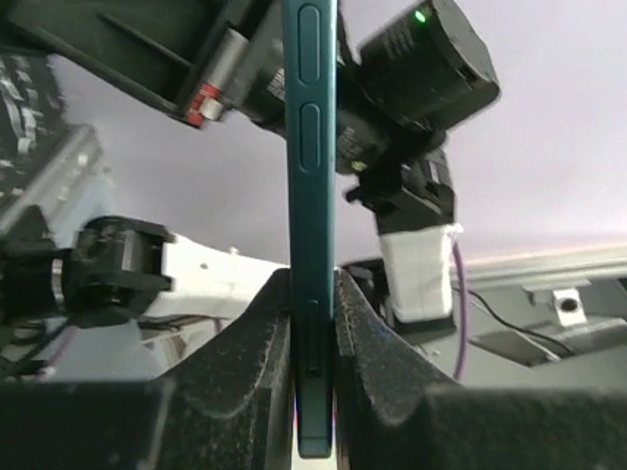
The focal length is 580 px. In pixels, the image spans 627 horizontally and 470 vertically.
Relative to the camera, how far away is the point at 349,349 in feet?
0.31

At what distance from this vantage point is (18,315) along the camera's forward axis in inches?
19.85

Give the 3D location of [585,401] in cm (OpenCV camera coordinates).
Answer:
(1.6, 1.0, 3.3)

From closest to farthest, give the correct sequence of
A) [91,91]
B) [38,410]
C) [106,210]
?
[38,410] < [91,91] < [106,210]

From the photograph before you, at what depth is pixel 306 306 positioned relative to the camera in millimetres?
113

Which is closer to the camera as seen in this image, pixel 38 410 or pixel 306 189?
pixel 38 410

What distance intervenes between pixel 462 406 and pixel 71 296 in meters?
0.49

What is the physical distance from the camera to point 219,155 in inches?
30.20

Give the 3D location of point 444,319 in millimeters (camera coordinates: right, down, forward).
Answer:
(123, 79, 539)

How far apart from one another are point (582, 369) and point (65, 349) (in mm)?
3119

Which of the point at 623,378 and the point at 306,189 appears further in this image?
the point at 623,378

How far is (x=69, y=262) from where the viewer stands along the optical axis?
48.8 cm

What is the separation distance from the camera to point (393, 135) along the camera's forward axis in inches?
13.71

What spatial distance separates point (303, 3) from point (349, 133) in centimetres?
25.1

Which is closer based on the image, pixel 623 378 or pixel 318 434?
pixel 318 434

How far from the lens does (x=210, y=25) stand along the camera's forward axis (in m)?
0.27

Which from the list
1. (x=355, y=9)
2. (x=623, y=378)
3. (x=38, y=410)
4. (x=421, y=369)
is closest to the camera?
(x=38, y=410)

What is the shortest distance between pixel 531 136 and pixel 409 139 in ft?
1.51

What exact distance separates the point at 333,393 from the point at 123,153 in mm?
707

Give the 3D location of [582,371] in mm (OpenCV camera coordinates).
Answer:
(1467, 742, 3122)

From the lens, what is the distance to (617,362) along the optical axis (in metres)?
3.17

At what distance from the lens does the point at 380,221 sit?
0.39 m

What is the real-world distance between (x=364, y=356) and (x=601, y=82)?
0.73 m
